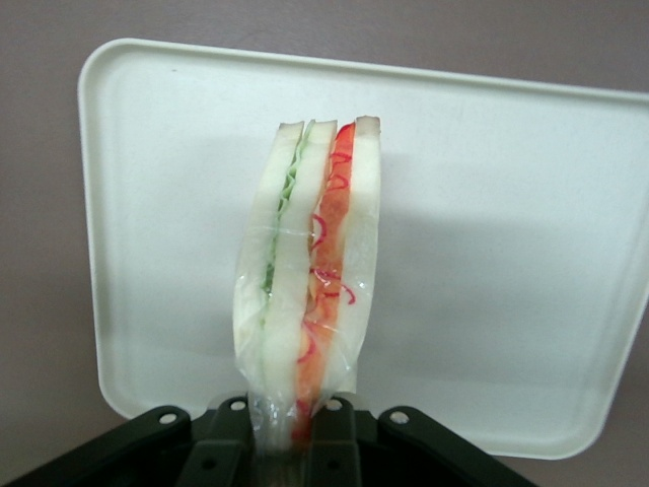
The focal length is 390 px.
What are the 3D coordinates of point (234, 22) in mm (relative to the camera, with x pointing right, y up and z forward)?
(-55, 134, 232)

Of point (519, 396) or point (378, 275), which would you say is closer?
point (378, 275)

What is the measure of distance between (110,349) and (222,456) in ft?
0.80

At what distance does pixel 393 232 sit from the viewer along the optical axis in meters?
0.26

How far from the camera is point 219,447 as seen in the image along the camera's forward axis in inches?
3.60

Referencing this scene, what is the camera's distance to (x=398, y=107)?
0.792ft

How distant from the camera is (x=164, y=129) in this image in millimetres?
248

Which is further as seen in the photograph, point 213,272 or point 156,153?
point 213,272

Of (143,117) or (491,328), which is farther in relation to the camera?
(491,328)

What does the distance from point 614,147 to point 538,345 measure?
0.14 m

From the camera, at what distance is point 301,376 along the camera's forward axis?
122 millimetres

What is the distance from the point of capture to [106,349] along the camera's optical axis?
289 millimetres

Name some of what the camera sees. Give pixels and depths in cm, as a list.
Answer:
- tray [507,254]: 26.5 cm

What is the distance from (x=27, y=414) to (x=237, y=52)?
31.9cm

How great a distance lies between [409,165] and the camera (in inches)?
9.88

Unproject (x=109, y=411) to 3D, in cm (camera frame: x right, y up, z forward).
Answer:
(-17.3, -12.8, 30.9)

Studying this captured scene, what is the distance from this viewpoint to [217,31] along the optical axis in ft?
0.77

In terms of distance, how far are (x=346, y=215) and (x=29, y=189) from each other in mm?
236
